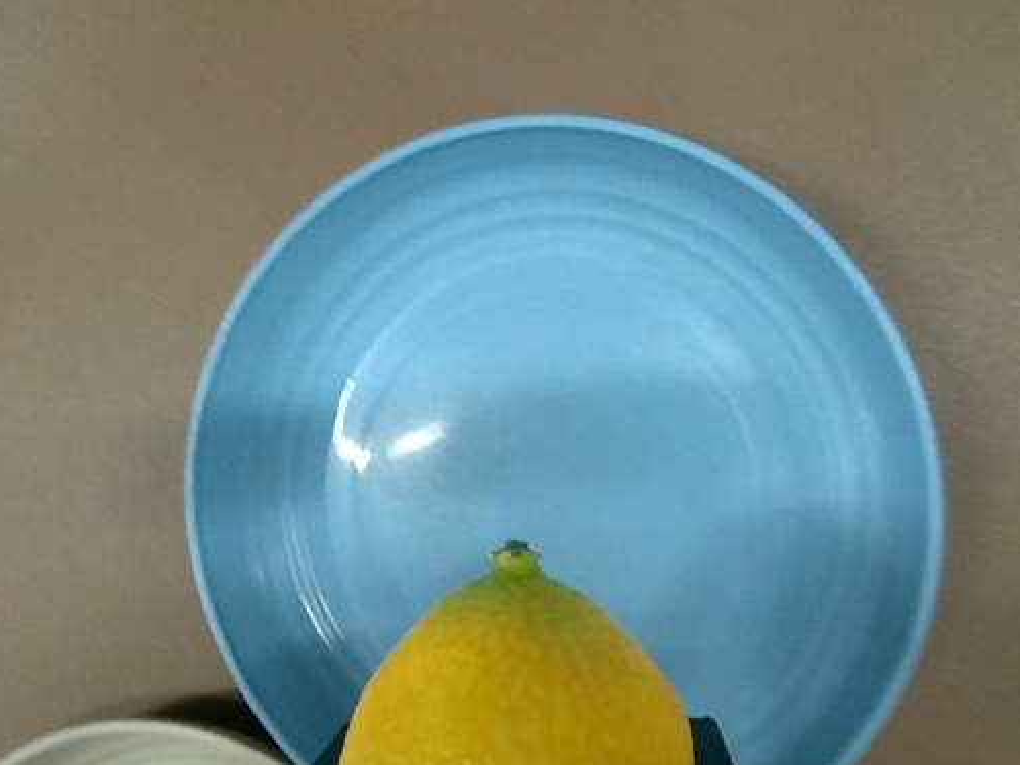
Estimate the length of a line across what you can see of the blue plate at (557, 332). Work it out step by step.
Actual size ≈ 19.8 cm
Edge pixels: (192, 422), (941, 475)
Size in the image = √((941 - 192)² + (475 - 422)²) = 751 px
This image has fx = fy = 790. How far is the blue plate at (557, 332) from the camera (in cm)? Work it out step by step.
Depth = focal length · actual size / size in the image = 790 · 19.8 / 751 = 20.8 cm
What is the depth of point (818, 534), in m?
0.20
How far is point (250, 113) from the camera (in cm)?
23.5
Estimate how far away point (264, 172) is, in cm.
23.6
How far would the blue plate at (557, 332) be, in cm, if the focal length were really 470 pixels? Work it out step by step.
Depth = focal length · actual size / size in the image = 470 · 19.8 / 751 = 12.4 cm
